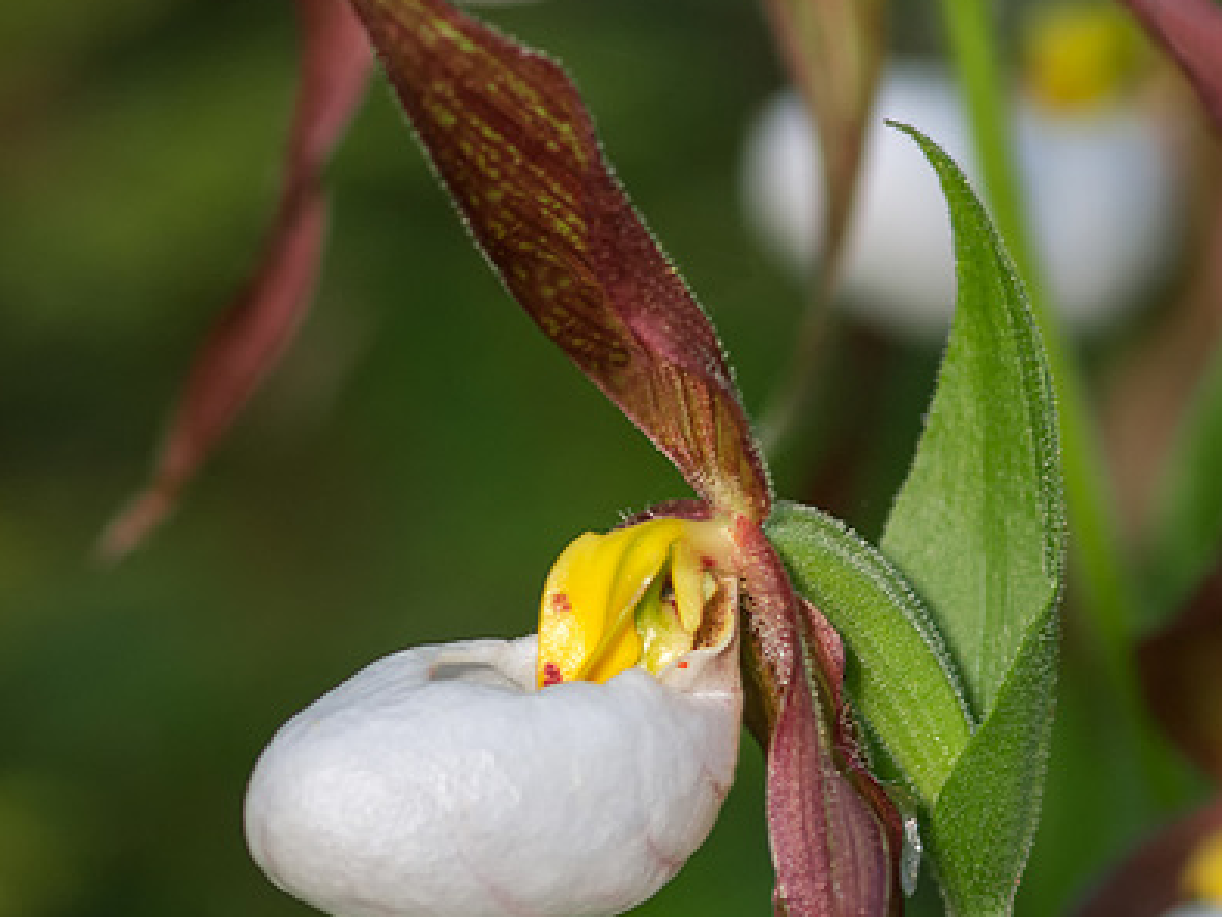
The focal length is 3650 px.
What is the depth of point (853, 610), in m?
0.182
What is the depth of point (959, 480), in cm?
18.2
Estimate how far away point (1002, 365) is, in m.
0.177
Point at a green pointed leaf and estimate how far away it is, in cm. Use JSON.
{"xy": [987, 557], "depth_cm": 18.0}
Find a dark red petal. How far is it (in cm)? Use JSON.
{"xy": [536, 203], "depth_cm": 18.1}
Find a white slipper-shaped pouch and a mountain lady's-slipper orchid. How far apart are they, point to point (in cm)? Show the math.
White slipper-shaped pouch: at (511, 772), depth ≈ 17.9 cm
Mountain lady's-slipper orchid: at (607, 710), depth ≈ 18.4 cm
Offset in the image plane ≈ 0.6 cm
Depth offset = 18.4 - 17.9 = 0.5 cm
Straight-line distance = √(offset in the image plane² + depth offset²) = √(0.6² + 0.5²) = 0.8 cm
